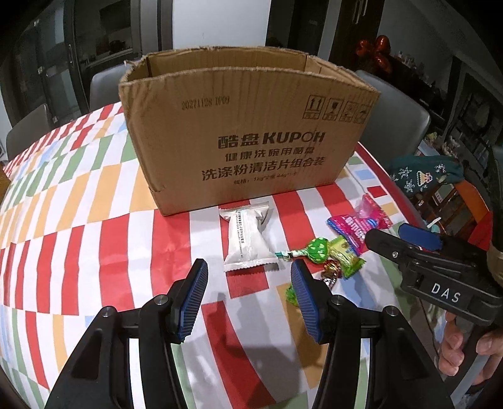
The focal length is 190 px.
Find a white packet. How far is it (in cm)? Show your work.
Position in the image: (248, 250)
Edges: (243, 206), (251, 266)
Apparent size = √((251 − 243)² + (266 − 206)²) = 61 px
Physical size ≈ 5.8 cm
Depth = focal length × physical size ÷ apparent size = 190 × 5.8 ÷ 61 = 18.1 cm
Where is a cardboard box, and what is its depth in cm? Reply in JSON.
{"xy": [224, 124], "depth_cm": 13.1}
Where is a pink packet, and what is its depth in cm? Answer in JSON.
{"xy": [371, 216], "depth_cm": 19.4}
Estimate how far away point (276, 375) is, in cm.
12.3
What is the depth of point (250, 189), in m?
0.210
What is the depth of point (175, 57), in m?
0.167
